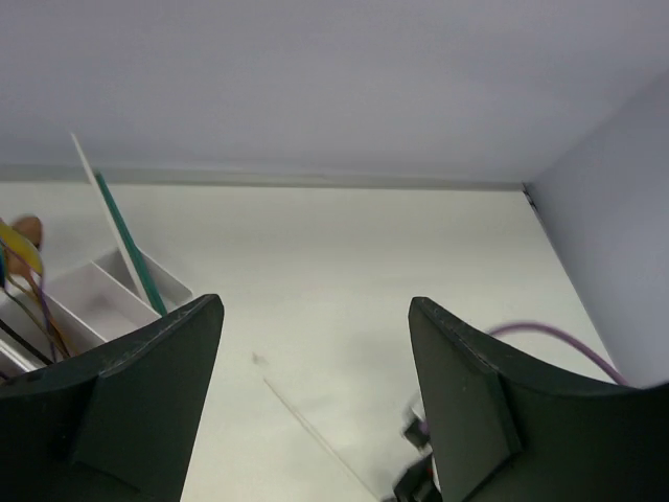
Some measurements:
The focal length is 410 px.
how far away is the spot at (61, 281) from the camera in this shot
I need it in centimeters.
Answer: 35.6 centimeters
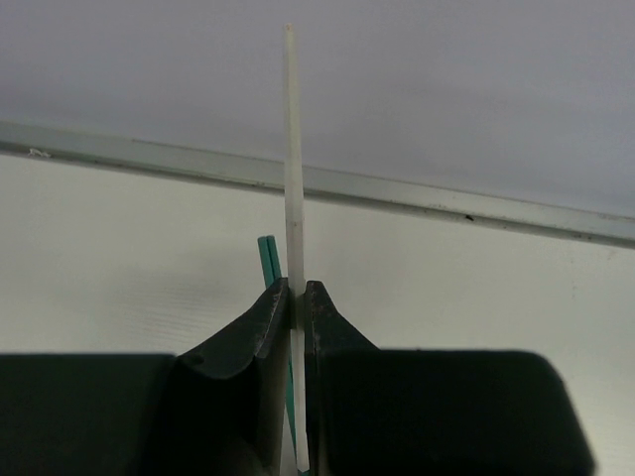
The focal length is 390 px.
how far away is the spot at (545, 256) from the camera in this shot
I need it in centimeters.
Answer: 31.9 centimeters
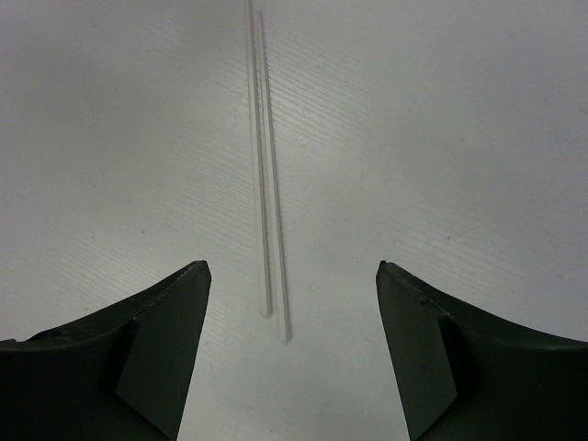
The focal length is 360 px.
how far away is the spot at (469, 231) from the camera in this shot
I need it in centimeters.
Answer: 24.0 centimeters
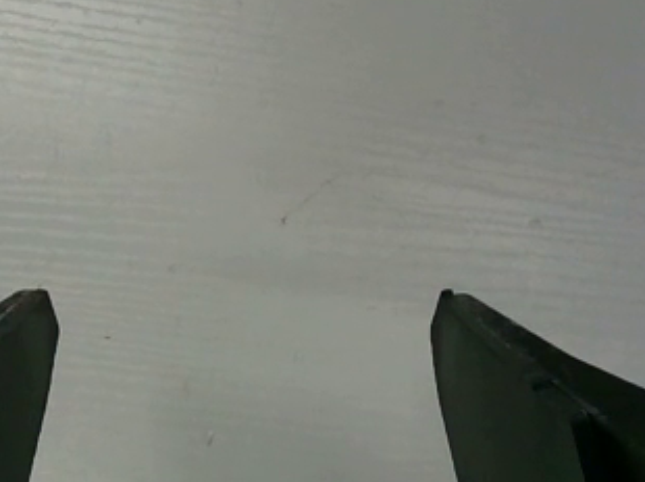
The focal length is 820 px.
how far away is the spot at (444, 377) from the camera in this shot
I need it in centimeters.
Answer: 14.4 centimeters
